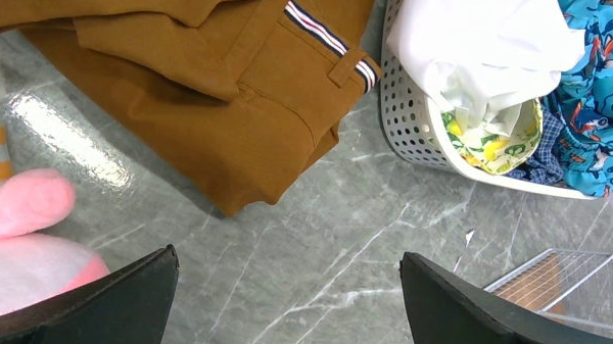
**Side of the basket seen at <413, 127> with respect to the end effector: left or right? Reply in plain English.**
In this image, the basket seen at <413, 127> sits on the gripper's right.

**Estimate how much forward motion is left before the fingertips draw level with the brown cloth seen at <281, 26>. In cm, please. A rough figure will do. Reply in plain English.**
Depth-wise, along the approach, the brown cloth seen at <281, 26> lies in front of the fingers by 21 cm.

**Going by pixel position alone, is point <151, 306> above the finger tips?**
Nope.

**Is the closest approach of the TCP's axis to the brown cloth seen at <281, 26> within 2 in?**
yep

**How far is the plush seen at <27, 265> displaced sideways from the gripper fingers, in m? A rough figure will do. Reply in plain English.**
Laterally, the plush seen at <27, 265> lies away from the gripper tips by 0.12 m to the left.

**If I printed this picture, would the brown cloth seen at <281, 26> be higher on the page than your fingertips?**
Yep.

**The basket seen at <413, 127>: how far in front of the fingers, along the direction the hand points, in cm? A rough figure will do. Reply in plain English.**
Along the gripper's pointing direction, the basket seen at <413, 127> lies ahead of the fingertips by 20 cm.

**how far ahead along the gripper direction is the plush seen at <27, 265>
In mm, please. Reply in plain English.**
Looking down the gripper's axis, the fingertips are behind the plush seen at <27, 265> by 15 mm.

